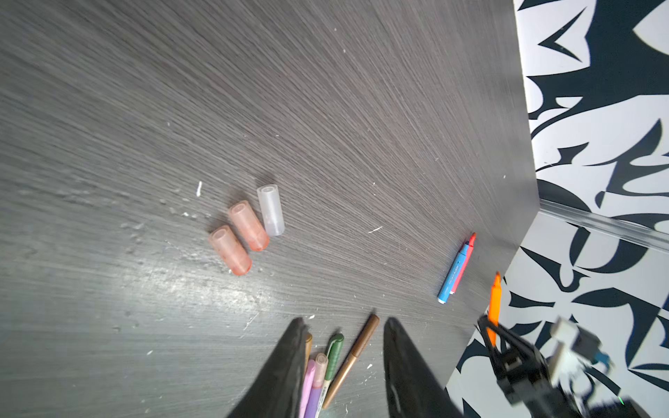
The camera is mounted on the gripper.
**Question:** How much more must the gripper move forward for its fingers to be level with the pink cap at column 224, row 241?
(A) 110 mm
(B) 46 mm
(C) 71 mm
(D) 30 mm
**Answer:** (C) 71 mm

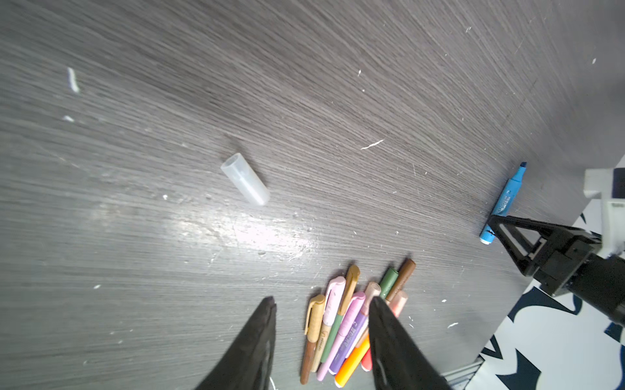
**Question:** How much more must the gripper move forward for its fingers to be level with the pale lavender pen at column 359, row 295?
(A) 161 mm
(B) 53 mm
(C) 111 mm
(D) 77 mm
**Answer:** (C) 111 mm

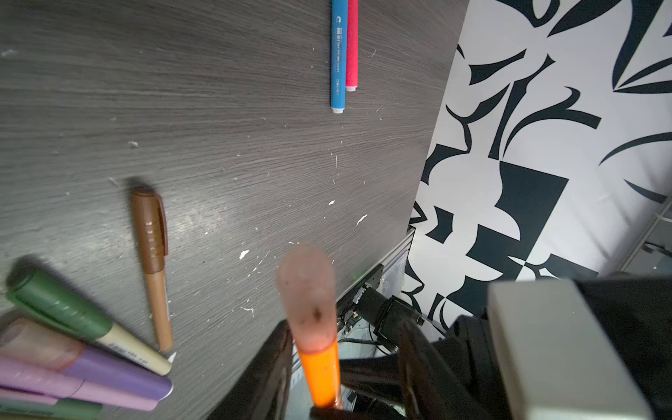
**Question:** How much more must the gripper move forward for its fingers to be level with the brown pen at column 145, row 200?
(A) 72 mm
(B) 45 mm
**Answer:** (A) 72 mm

